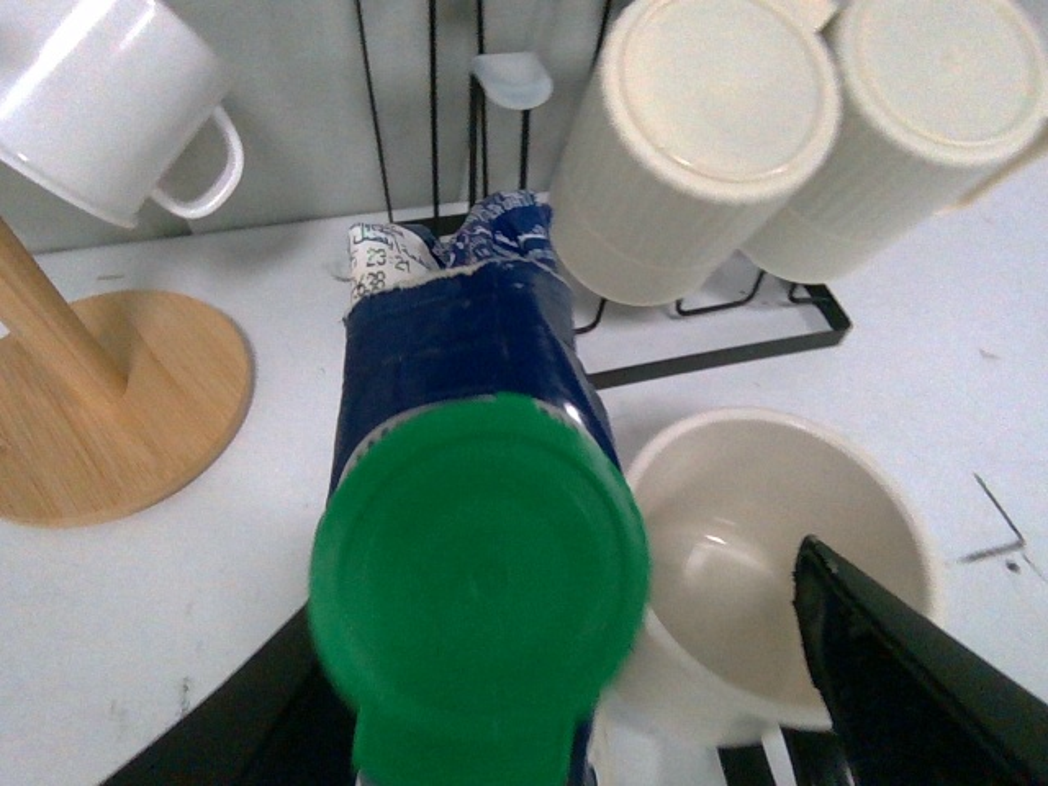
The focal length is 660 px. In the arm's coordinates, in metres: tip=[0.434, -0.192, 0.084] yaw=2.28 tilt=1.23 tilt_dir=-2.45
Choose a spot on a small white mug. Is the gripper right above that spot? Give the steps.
Small white mug: pixel (110, 85)
Going straight down, the gripper lands at: (517, 764)
Offset right in the picture ≈ -0.133 m
Offset up in the picture ≈ 0.146 m
Picture right, in the arm's axes = (cos(yaw), sin(yaw)) = (cos(2.28), sin(2.28)) = (-0.651, 0.759)
Picture up, in the arm's axes = (-sin(yaw), cos(yaw)) = (-0.759, -0.651)
Move = offset right · picture right + offset up · picture up = -0.133 · (-0.651, 0.759) + 0.146 · (-0.759, -0.651) = (-0.024, -0.196) m
Target = tip + move = (0.434, -0.192) + (-0.024, -0.196) = (0.410, -0.388) m
Length of the move = √((-0.024)² + (-0.196)²) = 0.197 m
Lined up (within 0.02 m)? 0.197 ≥ 0.02, so no
